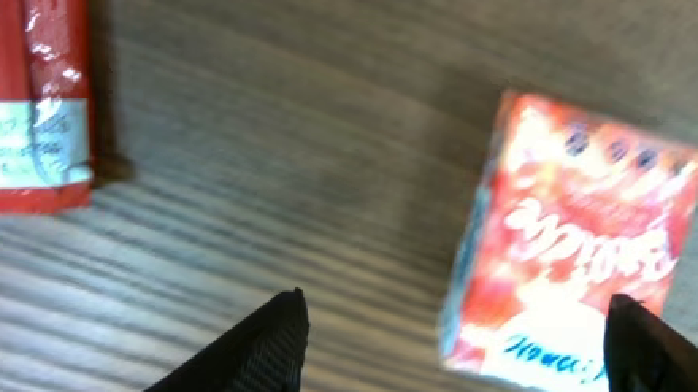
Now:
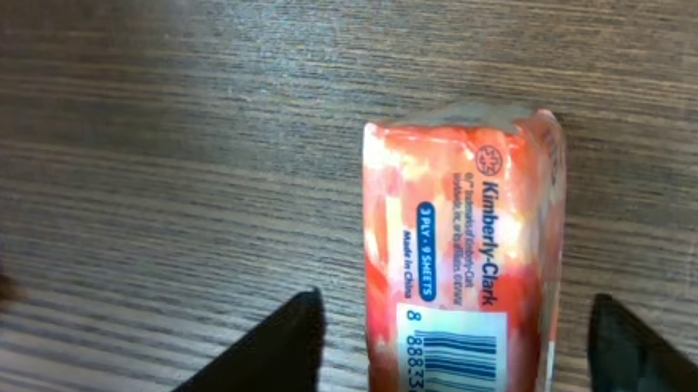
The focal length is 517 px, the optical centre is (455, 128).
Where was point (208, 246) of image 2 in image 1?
[396, 180]
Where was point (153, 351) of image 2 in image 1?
[294, 267]
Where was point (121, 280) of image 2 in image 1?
[283, 191]
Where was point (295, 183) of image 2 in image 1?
hidden
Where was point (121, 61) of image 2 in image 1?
out of view
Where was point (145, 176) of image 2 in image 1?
[350, 99]
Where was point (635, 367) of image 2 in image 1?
on the gripper
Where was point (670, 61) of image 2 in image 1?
out of view
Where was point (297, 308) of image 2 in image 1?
on the gripper
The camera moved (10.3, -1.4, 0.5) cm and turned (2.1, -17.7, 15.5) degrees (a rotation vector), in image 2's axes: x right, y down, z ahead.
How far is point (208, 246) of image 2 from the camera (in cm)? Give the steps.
Same point in image 1: (396, 180)
Lens distortion: small
Without the rotation = (396, 180) rotated by (-2.1, 17.7, -15.5) degrees = (575, 192)
Parallax in x = 575 - 208 = 367 px
Pixels from centre = 575 - 455 = 120 px
Depth = (focal length * move right - pixels from centre * move ahead) / parallax = (517 * 10.3 - 120 * 0.5) / 367 = (5325.1 - 60) / 367 = 5265.1 / 367 = 14.3 cm
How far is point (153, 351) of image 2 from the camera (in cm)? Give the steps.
Same point in image 1: (294, 267)
Lens distortion: small
Without the rotation = (294, 267) rotated by (-2.1, 17.7, -15.5) degrees = (500, 298)
Parallax in x = 500 - 153 = 347 px
Pixels from centre = 500 - 455 = 45 px
Depth = (focal length * move right - pixels from centre * move ahead) / parallax = (517 * 10.3 - 45 * 0.5) / 347 = (5325.1 - 22.5) / 347 = 5302.6 / 347 = 15.3 cm
